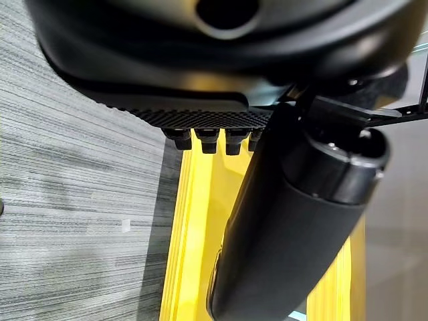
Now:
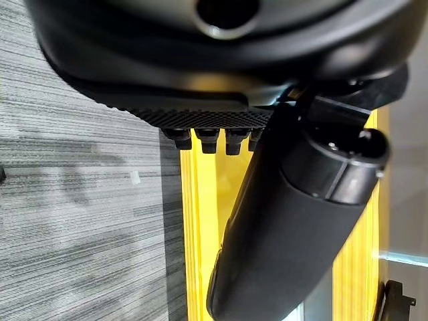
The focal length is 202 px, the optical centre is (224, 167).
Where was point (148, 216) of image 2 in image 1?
[129, 266]
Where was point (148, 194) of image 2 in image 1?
[134, 244]
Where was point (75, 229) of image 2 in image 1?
[55, 273]
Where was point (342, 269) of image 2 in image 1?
out of view
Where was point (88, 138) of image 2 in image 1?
[92, 184]
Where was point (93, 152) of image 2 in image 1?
[93, 197]
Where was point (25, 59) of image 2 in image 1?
[55, 112]
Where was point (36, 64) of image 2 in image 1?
[64, 117]
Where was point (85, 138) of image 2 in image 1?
[89, 184]
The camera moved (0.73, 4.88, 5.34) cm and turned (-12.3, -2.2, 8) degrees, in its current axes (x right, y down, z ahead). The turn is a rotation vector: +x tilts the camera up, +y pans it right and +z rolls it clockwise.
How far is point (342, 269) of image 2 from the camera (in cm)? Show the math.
Same point in image 1: out of view, so can't triangulate
Depth ≈ 32.0 cm
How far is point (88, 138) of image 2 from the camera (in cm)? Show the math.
Same point in image 1: (92, 184)
Lens distortion: small
Without the rotation = (92, 184) rotated by (12.3, 2.2, -8) degrees = (104, 158)
Disparity in y = 158 - 138 = 20 px
Pixels from centre = 158 - 167 = -9 px
Depth = (focal length × move down - pixels from centre × move ahead) / disparity = (202 × 4.88 - (-9) × 5.34) / 20 = (985.76 - (-48.06)) / 20 = 1033.82 / 20 = 51.7 cm
